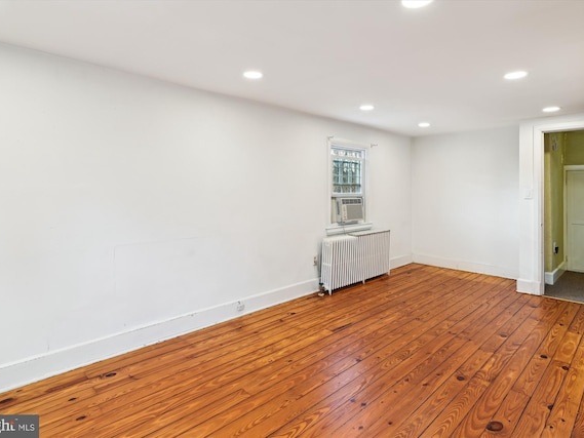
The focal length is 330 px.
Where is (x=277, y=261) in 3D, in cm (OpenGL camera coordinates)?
(-18, -53, -419)

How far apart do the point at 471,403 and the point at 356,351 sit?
0.97 m

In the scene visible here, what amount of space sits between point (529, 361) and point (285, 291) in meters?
2.57

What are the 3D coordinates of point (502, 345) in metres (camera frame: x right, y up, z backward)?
(1.94, -1.16, -3.04)

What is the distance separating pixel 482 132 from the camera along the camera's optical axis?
18.1 ft

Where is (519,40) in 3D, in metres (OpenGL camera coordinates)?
(1.52, 1.19, -2.21)

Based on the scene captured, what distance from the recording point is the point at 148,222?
3074 mm

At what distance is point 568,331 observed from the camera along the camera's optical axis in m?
3.30

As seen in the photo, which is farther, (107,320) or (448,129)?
(448,129)

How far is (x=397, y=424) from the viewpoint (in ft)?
6.60

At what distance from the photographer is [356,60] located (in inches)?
102

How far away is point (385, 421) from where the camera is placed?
2.04 metres

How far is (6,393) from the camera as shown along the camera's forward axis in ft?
7.77

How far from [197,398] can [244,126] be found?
2719mm

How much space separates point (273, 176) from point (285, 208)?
1.44 feet

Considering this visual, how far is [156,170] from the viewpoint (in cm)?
311

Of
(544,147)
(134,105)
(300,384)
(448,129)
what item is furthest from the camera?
(448,129)

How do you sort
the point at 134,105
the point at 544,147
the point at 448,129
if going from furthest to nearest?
1. the point at 448,129
2. the point at 544,147
3. the point at 134,105

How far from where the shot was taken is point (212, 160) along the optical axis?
3524 millimetres

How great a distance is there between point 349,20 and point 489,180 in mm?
4579

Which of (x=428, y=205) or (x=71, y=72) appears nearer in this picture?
(x=71, y=72)

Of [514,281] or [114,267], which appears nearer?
[114,267]

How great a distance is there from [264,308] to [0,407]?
241cm
